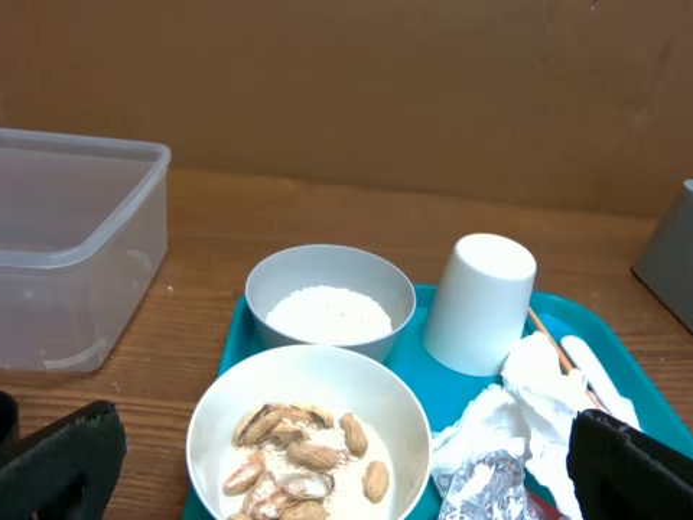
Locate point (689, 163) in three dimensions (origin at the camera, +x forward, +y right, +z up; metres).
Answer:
(0.584, 0.432, 0.121)

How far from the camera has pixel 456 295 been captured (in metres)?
0.323

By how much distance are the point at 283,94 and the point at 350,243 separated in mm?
208

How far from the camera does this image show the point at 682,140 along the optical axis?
0.569m

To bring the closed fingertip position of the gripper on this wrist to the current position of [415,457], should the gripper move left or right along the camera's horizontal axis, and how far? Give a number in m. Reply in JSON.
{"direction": "right", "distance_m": 0.036}

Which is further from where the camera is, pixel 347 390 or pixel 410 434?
pixel 347 390

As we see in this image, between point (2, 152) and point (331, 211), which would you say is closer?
point (2, 152)

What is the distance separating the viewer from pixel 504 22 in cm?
51.0

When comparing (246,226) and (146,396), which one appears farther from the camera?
(246,226)

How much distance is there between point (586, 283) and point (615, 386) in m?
0.149

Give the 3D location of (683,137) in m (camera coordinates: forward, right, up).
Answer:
(0.568, 0.413, 0.150)

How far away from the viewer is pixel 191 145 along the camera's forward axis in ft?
1.955

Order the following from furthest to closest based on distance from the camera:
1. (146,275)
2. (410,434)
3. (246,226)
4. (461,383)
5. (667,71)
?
(667,71) → (246,226) → (146,275) → (461,383) → (410,434)

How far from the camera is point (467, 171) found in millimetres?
599

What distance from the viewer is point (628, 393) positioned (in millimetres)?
334

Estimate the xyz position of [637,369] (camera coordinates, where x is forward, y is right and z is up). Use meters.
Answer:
(0.340, 0.214, -0.080)

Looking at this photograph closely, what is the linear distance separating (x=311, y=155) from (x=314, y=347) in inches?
14.52

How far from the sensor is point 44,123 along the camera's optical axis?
0.589 meters

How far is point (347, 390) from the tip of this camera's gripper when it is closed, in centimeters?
19.1

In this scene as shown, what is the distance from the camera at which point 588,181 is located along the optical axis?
0.600 meters

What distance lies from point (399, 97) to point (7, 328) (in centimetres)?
44.9

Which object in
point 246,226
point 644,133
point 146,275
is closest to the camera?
point 146,275

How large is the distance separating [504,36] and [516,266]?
1.085 feet

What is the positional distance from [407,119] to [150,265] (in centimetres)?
34.6

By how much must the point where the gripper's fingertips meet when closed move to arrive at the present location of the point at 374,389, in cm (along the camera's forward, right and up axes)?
(17.7, 1.7, -4.1)

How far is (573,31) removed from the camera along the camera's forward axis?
0.512 m

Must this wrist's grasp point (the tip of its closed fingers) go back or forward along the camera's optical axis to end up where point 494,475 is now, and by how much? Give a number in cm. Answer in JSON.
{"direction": "forward", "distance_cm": 14.4}
